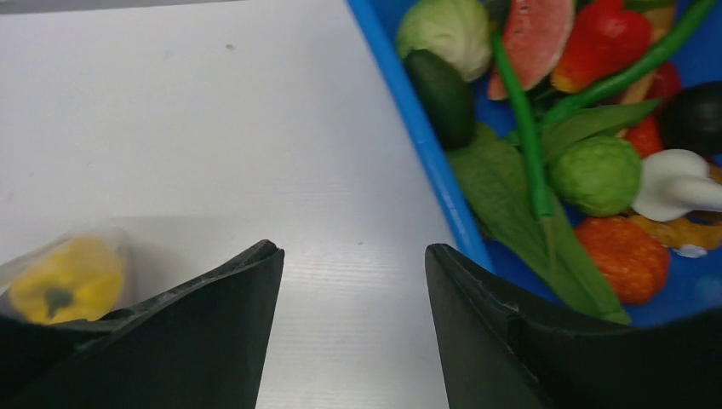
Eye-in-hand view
Distance from the fingertips to the yellow pepper at [66, 290]: 286 mm.
Only counting the approach direction, the blue tub at [690, 294] is forward of the fingertip plane by 60 mm.
I need to move sideways to line up with the blue tub at [690, 294], and the move is 291 mm to the right.
